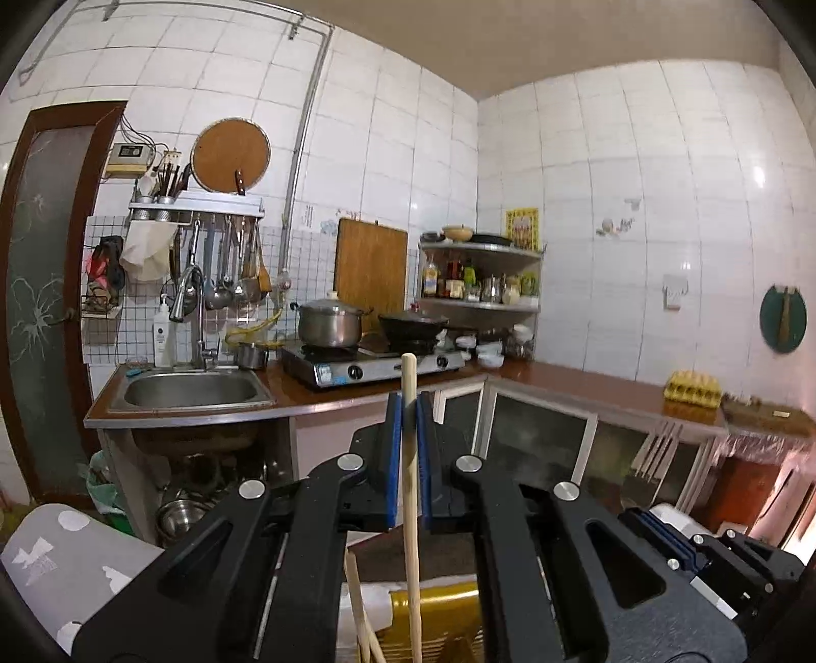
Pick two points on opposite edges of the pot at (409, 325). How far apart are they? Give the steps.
Physical size ≈ 28.7 cm
Edges: (381, 326), (446, 323)
Size in the image = √((446 − 381)² + (326 − 323)²) = 65 px
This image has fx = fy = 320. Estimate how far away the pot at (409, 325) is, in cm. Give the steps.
Distance from the camera = focal length × physical size / size in the image = 320 × 28.7 / 65 = 141.3 cm
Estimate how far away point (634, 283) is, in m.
1.353
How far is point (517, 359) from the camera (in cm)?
178.5
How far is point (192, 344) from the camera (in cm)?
108.5
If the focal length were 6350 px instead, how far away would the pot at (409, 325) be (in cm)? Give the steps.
Distance from the camera = focal length × physical size / size in the image = 6350 × 28.7 / 65 = 2803.8 cm
